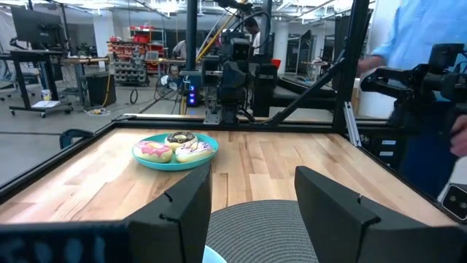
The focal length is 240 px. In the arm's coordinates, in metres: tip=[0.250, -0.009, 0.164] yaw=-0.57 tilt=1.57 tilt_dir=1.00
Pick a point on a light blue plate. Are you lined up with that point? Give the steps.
Light blue plate: pixel (172, 165)
Spot straight below the gripper: below the image
Gap right in the image: about -0.120 m
Gap up in the image: about 0.290 m
Image right, in the arm's axes = (cos(yaw), sin(yaw)) = (cos(-0.57), sin(-0.57)) = (0.842, -0.540)
Image up, in the arm's axes = (-sin(yaw), cos(yaw)) = (0.540, 0.842)
Move = gap right * image right + gap up * image up = -0.120 * (0.842, -0.540) + 0.290 * (0.540, 0.842) = (0.056, 0.309) m
Goal = tip + move = (0.250, -0.009) + (0.056, 0.309) = (0.306, 0.300) m
Distance to move = sqrt(0.056^2 + 0.309^2) = 0.314 m
Lined up (within 0.02 m)? 0.314 >= 0.02, so no
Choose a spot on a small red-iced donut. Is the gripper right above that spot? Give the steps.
Small red-iced donut: pixel (153, 152)
Spot straight below the gripper: below the image
Gap right in the image: about -0.163 m
Gap up in the image: about 0.319 m
Image right, in the arm's axes = (cos(yaw), sin(yaw)) = (cos(-0.57), sin(-0.57)) = (0.842, -0.540)
Image up, in the arm's axes = (-sin(yaw), cos(yaw)) = (0.540, 0.842)
Move = gap right * image right + gap up * image up = -0.163 * (0.842, -0.540) + 0.319 * (0.540, 0.842) = (0.035, 0.357) m
Goal = tip + move = (0.250, -0.009) + (0.035, 0.357) = (0.285, 0.348) m
Distance to move = sqrt(0.035^2 + 0.357^2) = 0.359 m
Lined up (within 0.02 m)? 0.359 >= 0.02, so no
